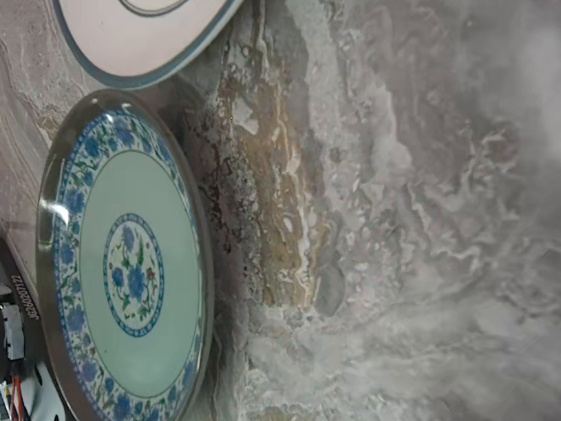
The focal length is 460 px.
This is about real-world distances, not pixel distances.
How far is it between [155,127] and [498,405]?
13.6 cm

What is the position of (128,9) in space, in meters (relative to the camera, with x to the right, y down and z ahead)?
(-0.066, -0.079, 0.206)

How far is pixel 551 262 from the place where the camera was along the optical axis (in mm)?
105

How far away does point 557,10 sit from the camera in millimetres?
107

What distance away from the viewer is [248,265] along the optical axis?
16.5 centimetres

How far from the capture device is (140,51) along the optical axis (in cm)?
18.8

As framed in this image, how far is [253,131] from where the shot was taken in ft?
0.543

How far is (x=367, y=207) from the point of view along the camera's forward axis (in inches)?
5.29

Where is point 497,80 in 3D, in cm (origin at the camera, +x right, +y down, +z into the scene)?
(4.8, -2.6, 11.4)

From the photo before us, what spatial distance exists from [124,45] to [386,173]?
12.6 centimetres

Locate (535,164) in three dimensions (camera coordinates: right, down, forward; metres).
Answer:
(0.054, -0.008, 0.108)

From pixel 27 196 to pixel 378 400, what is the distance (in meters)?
0.276

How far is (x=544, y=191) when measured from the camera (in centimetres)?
10.6

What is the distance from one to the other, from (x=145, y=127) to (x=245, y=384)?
0.103m

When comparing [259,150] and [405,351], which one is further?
[259,150]

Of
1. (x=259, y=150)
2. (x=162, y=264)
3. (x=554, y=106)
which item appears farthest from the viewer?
(x=162, y=264)

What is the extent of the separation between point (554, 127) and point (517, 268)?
29 millimetres

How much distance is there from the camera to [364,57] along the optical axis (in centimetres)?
13.7

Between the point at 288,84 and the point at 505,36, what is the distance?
0.063 m

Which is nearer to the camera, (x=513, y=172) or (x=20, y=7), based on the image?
(x=513, y=172)

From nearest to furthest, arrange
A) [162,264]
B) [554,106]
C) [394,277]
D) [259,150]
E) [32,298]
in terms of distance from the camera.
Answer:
[554,106]
[394,277]
[259,150]
[162,264]
[32,298]

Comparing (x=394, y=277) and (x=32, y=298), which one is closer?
(x=394, y=277)

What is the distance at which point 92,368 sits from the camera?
0.756ft
